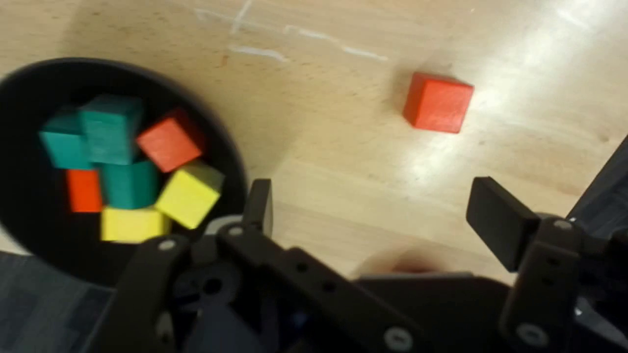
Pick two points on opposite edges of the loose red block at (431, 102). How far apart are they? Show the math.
Real size: about 4.5 cm
Edge pixels: (407, 96), (467, 111)
Size in the image = sqrt((467 - 407)^2 + (111 - 96)^2) = 62 px
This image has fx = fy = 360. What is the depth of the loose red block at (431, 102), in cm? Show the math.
Distance from the camera = focal length * real size / size in the image = 360 * 4.5 / 62 = 26.1 cm
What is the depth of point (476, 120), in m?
0.297
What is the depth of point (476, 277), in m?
0.095
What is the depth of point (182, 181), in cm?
25.6
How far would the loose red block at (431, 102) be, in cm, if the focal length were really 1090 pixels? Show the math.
Distance from the camera = focal length * real size / size in the image = 1090 * 4.5 / 62 = 79.1 cm
